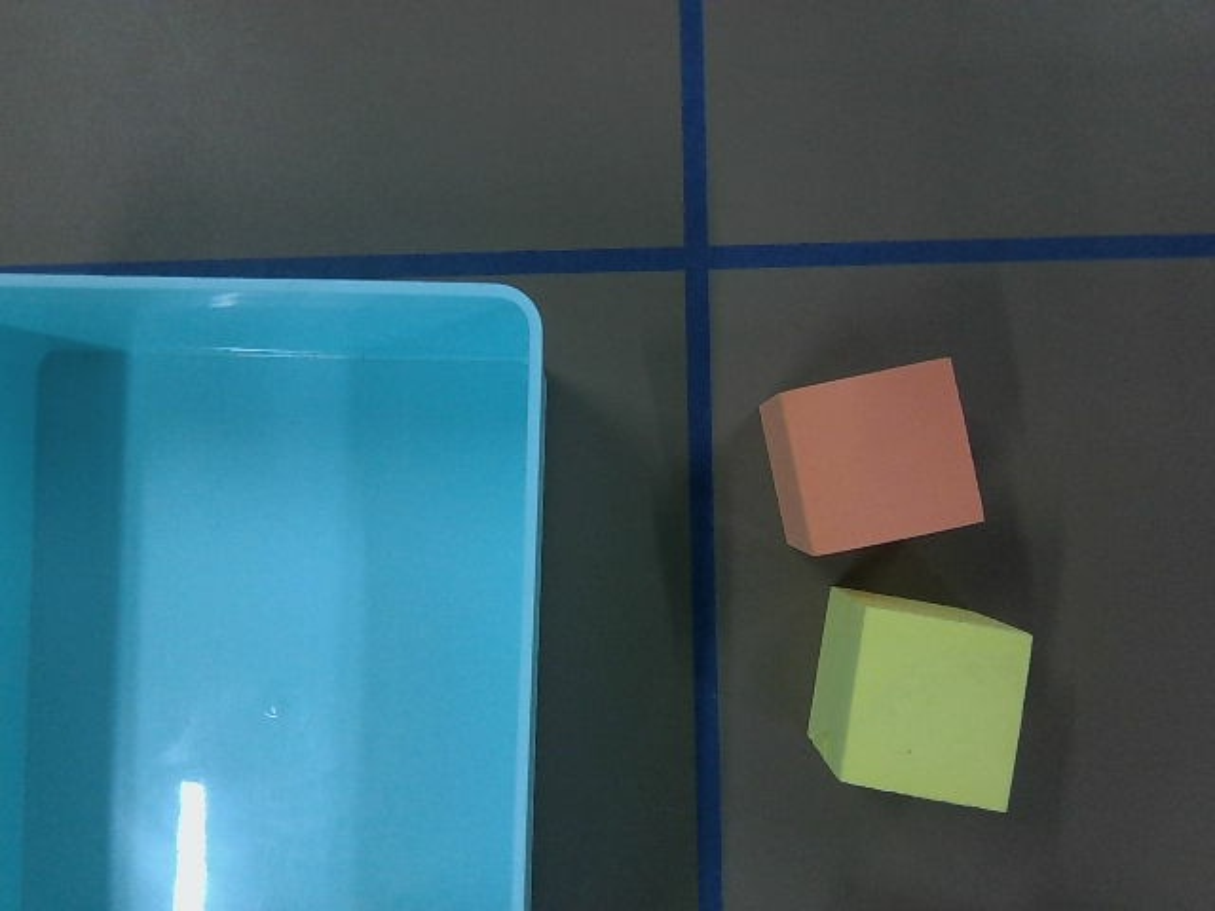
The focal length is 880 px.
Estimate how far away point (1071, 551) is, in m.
0.373
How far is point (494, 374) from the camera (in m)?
0.380
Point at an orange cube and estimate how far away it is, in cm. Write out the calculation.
Location: (866, 450)
Edge pixels: (854, 378), (888, 540)
Size in the image = √((888 − 854)² + (540 − 378)²) = 166 px
True size ≈ 6.0 cm
Distance = focal length × true size ÷ size in the image = 880 × 6.0 ÷ 166 = 31.8 cm
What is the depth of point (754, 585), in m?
0.378
